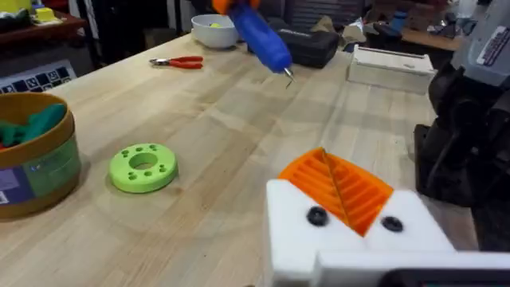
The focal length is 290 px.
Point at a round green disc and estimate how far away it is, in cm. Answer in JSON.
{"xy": [144, 163], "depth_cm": 41.9}
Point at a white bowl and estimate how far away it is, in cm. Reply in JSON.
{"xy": [218, 38], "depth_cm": 81.0}
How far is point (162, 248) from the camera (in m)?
0.317
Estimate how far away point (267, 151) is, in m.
0.471
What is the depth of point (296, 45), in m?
0.768
